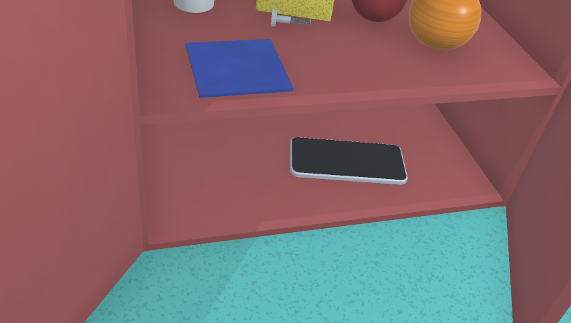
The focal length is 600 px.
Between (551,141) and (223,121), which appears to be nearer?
(551,141)

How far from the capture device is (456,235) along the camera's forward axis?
2.403 feet

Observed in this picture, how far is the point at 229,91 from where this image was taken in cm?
57.5

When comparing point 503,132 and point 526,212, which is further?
point 503,132

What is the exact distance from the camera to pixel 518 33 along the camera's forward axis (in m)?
0.72

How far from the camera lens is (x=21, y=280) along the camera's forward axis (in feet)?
1.52

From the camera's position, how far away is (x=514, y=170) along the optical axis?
0.75m

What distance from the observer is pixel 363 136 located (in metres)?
0.84

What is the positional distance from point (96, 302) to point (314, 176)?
1.000 ft

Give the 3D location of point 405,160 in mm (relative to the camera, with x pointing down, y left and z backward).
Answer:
(-1, -164, -813)

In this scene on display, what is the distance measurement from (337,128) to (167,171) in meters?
0.25

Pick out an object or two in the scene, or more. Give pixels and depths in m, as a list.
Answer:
- tile (237, 68): 0.606 m
- phone (347, 161): 0.786 m
- bolt (287, 19): 0.677 m

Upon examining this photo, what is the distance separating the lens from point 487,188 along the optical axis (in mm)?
787

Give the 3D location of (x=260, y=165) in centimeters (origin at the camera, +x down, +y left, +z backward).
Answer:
(0.5, 3.2, -77.4)

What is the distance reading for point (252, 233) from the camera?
68.9 cm

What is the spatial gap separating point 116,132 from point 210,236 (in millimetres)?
202

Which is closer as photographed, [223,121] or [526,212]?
[526,212]

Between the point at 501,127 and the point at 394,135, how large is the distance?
0.15 m
